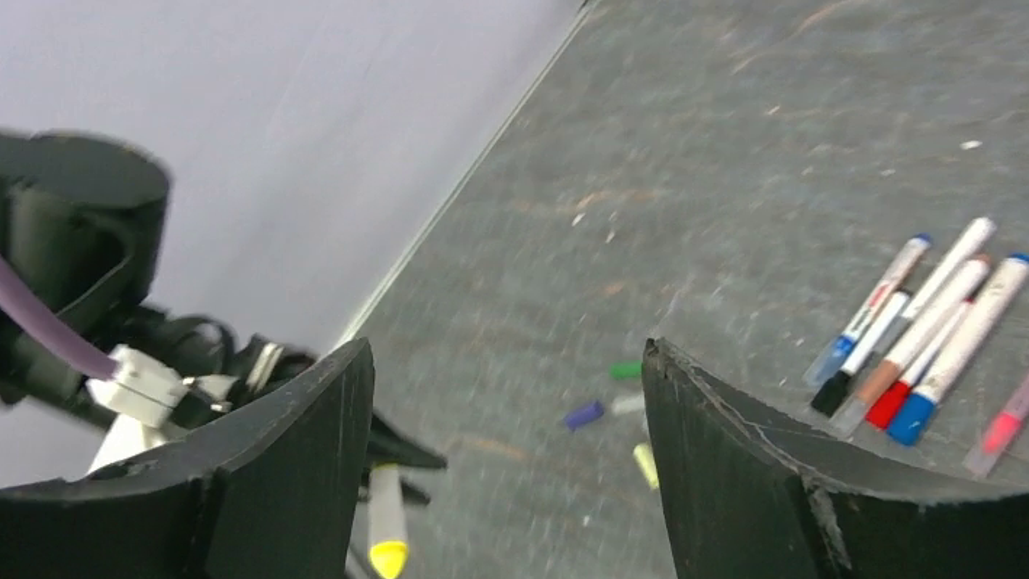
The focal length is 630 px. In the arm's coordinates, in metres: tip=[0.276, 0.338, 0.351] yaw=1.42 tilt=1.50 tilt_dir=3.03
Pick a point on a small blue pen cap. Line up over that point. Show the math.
Small blue pen cap: pixel (917, 409)
Spot straight below the gripper: (786, 569)
Offset right in the image ≈ 0.100 m
Offset up in the image ≈ 0.080 m
Image right, in the arm's axes = (cos(yaw), sin(yaw)) = (cos(1.42), sin(1.42)) = (0.150, 0.989)
Image up, in the arm's axes = (-sin(yaw), cos(yaw)) = (-0.989, 0.150)
Move = offset right × image right + offset up × image up = 0.100 × (0.150, 0.989) + 0.080 × (-0.989, 0.150) = (-0.064, 0.111) m
New position = tip + move = (0.276, 0.338) + (-0.064, 0.111) = (0.212, 0.449) m
Length of the move = √((-0.064)² + 0.111²) = 0.128 m
Lined up before moving (within 0.02 m)? 0.128 ≥ 0.02, so no
